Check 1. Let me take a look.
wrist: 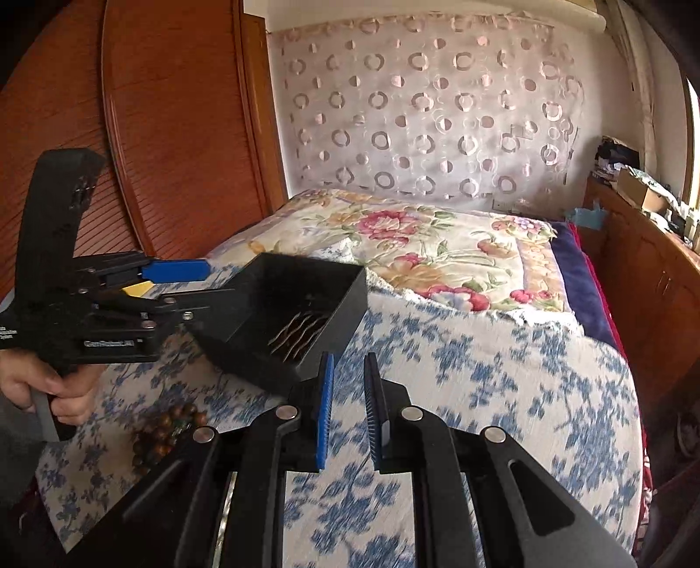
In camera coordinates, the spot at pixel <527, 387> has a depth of 7in.
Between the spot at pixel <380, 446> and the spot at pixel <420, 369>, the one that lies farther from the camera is the spot at pixel <420, 369>.
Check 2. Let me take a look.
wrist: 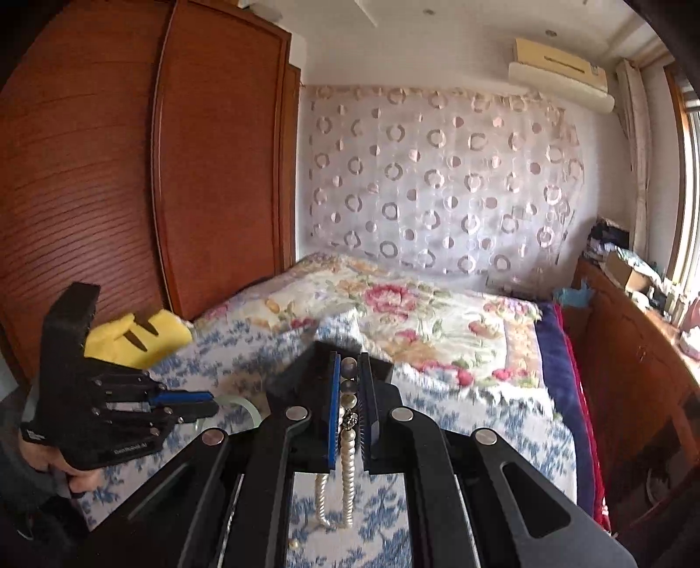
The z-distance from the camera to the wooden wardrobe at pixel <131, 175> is 24in.
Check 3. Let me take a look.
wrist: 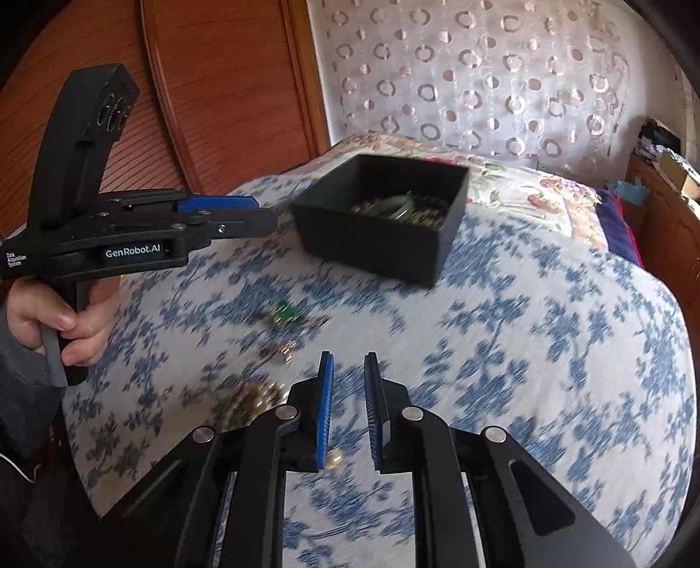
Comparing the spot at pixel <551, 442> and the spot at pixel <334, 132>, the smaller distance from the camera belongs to the spot at pixel <551, 442>.
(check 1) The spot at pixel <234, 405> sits 8in from the camera.
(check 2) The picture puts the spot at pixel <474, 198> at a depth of 70in.
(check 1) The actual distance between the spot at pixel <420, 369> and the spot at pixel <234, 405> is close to 6in.
